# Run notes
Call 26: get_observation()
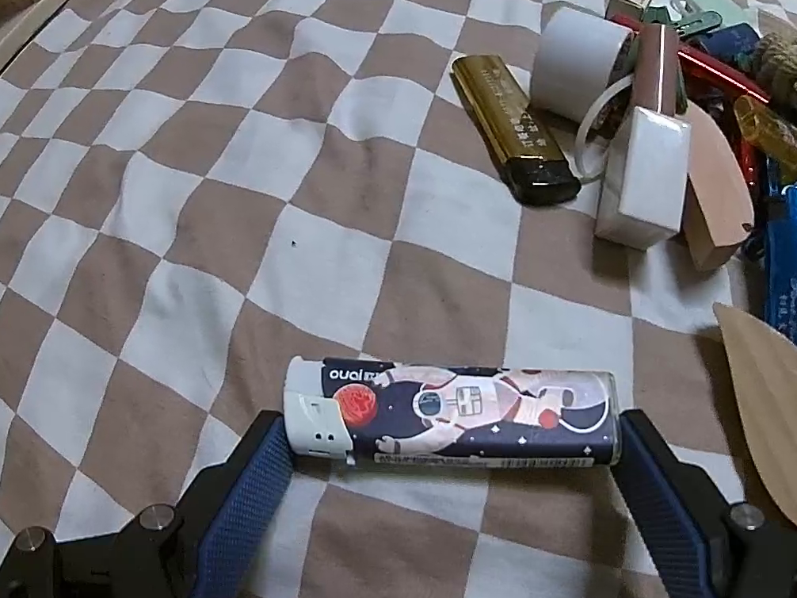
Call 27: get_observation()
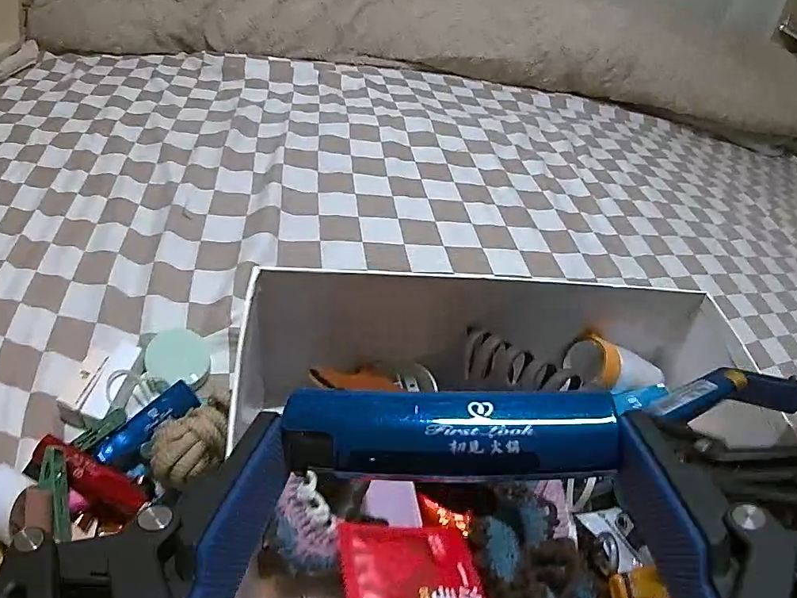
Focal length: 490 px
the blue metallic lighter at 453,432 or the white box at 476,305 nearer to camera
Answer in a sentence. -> In the depth comparison of the blue metallic lighter at 453,432 and the white box at 476,305, the closer one is the blue metallic lighter.
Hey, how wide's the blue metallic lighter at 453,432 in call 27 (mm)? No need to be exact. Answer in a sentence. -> The blue metallic lighter at 453,432 in call 27 measures 19 mm across.
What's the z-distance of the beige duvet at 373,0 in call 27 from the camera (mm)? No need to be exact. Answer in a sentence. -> From the lens, the beige duvet at 373,0 in call 27 is about 763 mm away.
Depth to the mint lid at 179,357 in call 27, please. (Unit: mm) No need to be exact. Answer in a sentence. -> In camera coordinates, the mint lid at 179,357 in call 27 has a depth of 302 mm.
